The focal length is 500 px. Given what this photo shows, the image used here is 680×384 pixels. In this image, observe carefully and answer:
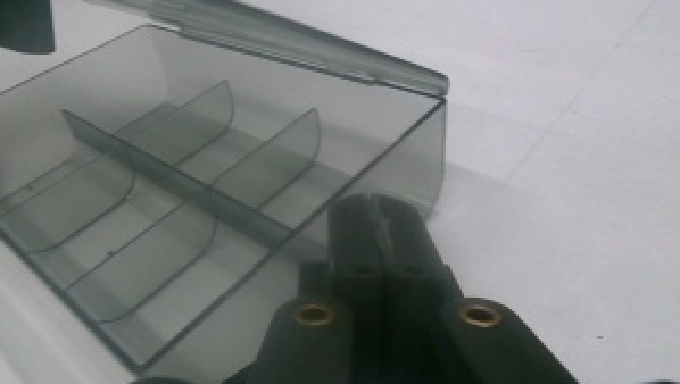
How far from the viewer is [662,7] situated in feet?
0.96

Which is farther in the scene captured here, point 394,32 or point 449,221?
point 394,32

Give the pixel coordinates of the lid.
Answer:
(260,26)

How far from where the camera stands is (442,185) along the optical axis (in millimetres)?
190

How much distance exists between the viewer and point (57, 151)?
24.7cm

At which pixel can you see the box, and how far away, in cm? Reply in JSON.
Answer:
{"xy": [192, 223], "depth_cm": 19.8}

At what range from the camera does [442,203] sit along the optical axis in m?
0.19

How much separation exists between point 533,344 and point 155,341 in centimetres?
12.7

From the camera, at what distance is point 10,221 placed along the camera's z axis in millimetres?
217

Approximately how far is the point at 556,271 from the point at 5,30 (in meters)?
0.23

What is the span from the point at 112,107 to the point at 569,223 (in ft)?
0.74

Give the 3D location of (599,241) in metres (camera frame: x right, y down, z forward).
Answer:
(0.087, 0.017, 0.166)

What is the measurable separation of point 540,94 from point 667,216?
9.0cm

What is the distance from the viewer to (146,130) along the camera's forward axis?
0.867ft

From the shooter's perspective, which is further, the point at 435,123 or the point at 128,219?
the point at 128,219

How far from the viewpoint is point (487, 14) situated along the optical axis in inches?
12.51

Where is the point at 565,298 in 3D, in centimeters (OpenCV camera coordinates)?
(6.9, 3.3, 15.0)

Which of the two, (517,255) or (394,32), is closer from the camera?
(517,255)

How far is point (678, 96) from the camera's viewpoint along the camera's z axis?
0.737ft
